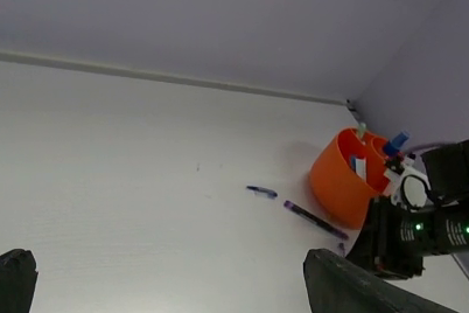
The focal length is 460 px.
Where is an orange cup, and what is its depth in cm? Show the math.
Position in the image: (342, 192)
Opposite edges: (326, 212), (375, 134)
Span in pixels = √((375 - 326)² + (212 - 134)²) = 92 px
Physical span ≈ 13.5 cm
Depth = focal length × physical span / span in pixels = 460 × 13.5 / 92 = 67.5 cm
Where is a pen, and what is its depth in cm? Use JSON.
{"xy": [291, 206], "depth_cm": 68.8}
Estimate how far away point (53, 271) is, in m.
0.468
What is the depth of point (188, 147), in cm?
67.8
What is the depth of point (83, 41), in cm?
69.9
